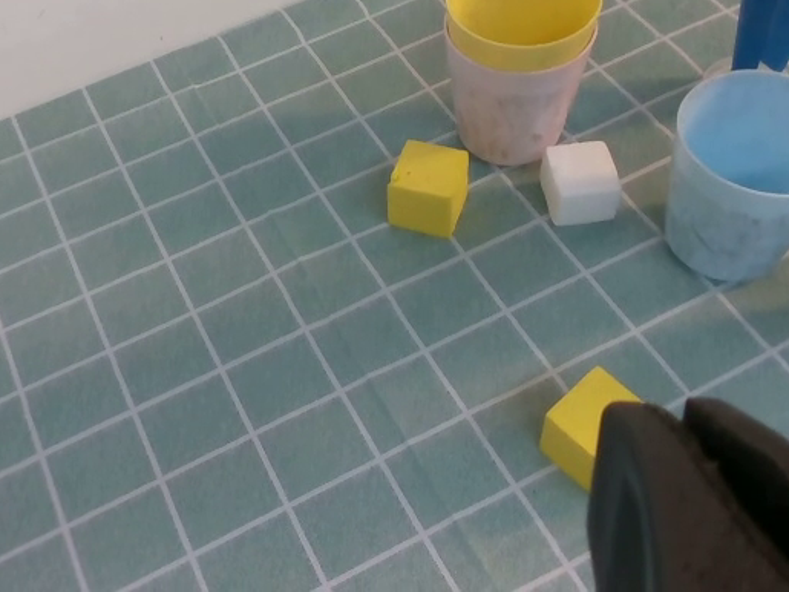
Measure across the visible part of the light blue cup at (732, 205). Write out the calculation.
Actual span ≈ 10.2 cm
Endpoints: (732, 72), (732, 279)
Span in the image = 279 - 72 = 207 px
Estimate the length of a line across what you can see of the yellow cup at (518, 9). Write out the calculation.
Actual span ≈ 7.6 cm
Endpoints: (448, 9), (599, 9)
Span in the image = 599 - 448 = 151 px
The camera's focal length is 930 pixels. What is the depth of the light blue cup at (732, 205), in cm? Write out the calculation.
Distance from the camera = focal length × actual span / span in the image = 930 × 10.2 / 207 = 45.8 cm
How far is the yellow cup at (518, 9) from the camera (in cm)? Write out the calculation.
Distance from the camera = focal length × actual span / span in the image = 930 × 7.6 / 151 = 46.8 cm
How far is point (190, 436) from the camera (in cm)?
46.2
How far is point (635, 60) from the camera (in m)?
0.586
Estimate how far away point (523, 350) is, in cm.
46.9
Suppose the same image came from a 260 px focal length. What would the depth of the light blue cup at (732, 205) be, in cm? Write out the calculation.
Distance from the camera = focal length × actual span / span in the image = 260 × 10.2 / 207 = 12.8 cm
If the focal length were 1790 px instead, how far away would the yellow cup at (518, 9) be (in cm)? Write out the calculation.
Distance from the camera = focal length × actual span / span in the image = 1790 × 7.6 / 151 = 90.1 cm
